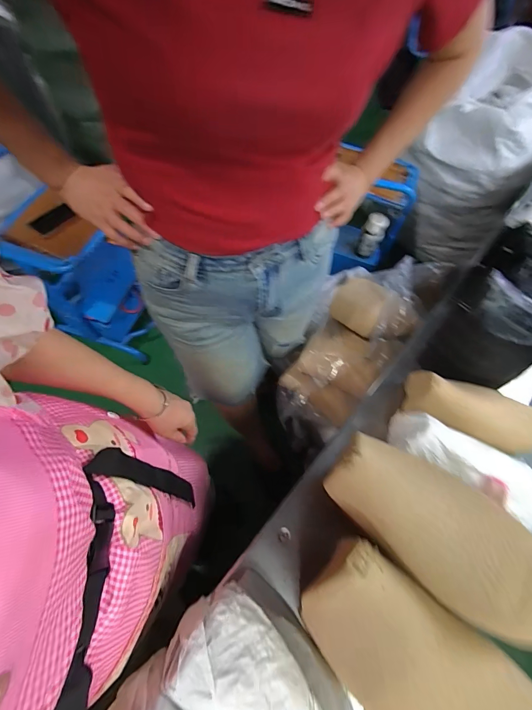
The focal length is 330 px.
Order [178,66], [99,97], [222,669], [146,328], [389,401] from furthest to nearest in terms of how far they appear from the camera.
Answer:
1. [146,328]
2. [389,401]
3. [222,669]
4. [99,97]
5. [178,66]

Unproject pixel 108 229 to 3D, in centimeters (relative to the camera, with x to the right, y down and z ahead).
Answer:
(-21.0, -16.9, 45.1)

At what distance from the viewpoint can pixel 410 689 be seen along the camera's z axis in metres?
0.28

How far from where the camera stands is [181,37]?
24.2 cm

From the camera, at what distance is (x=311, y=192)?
15.90 inches

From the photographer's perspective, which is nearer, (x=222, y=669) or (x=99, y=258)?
(x=222, y=669)

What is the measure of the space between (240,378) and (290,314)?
0.18 metres

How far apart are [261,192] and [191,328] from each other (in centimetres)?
28.5

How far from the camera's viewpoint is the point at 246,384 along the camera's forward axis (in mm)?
753

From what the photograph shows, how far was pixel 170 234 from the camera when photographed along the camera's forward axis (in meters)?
0.42

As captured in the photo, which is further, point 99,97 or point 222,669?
point 222,669

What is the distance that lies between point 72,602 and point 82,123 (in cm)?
175.6

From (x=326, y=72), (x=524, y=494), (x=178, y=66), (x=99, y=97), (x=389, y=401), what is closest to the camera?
(x=178, y=66)

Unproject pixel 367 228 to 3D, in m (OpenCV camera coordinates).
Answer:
(0.373, -0.465, 1.183)

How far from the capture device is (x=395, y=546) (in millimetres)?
324

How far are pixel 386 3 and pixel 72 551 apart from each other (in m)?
0.47

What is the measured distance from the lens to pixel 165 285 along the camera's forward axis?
497 mm

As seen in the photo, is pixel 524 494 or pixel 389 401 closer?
pixel 524 494

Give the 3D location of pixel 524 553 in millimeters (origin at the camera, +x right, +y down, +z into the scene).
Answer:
(226, 172, 284)

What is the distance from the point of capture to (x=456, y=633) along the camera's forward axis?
29.4 centimetres

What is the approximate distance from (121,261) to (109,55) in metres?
1.05

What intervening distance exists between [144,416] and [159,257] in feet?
0.75

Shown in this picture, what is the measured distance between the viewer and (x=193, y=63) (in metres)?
0.26
